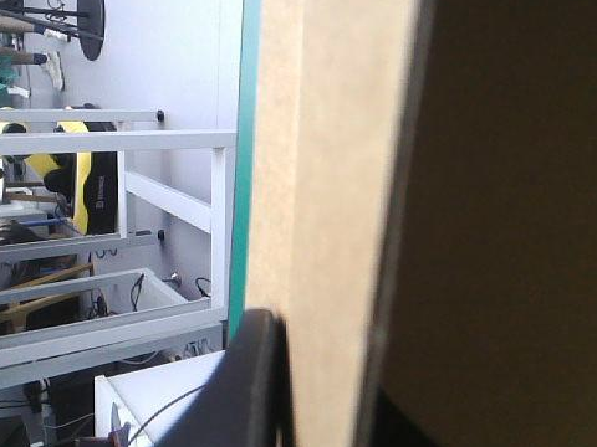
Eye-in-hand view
more distant of the spot at 223,199 / the spot at 157,215: the spot at 157,215
more distant of the spot at 35,316 / the spot at 164,39: the spot at 35,316
more distant of the spot at 222,230 / the spot at 187,385: the spot at 222,230
the spot at 187,49 camera depth: 2.79 meters
est. distance the spot at 187,385 to the spot at 222,230: 0.72 meters
